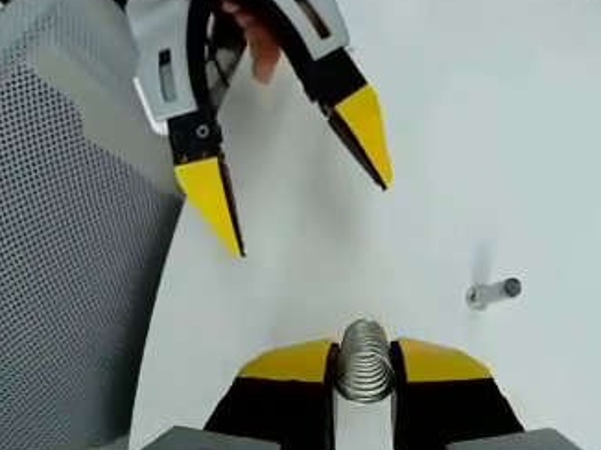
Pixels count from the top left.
- point (568,0) z distance from camera: 298mm
- measured distance point (362,24) to the spring @ (369,362): 293mm
- the spring @ (369,362)/point (364,39) farther from lens: point (364,39)
- direct distance point (423,113)–point (568,0): 250mm
